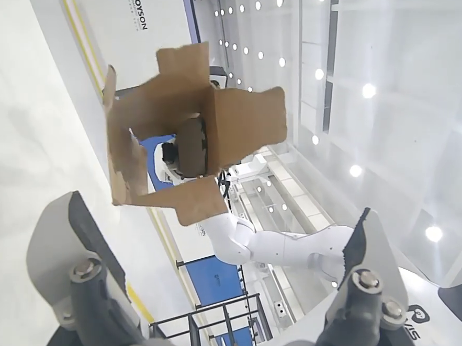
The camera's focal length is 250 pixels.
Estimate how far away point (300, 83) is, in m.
5.844
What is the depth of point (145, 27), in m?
2.472
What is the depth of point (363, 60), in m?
4.235
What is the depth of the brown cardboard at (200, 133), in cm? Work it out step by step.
Real size ≈ 12.9 cm
Opposite edges: (108, 141), (285, 126)
Size in pixels = √((285 - 108)² + (141 - 126)²) = 178 px
Depth = focal length · real size / size in pixels = 250 · 12.9 / 178 = 18.1 cm
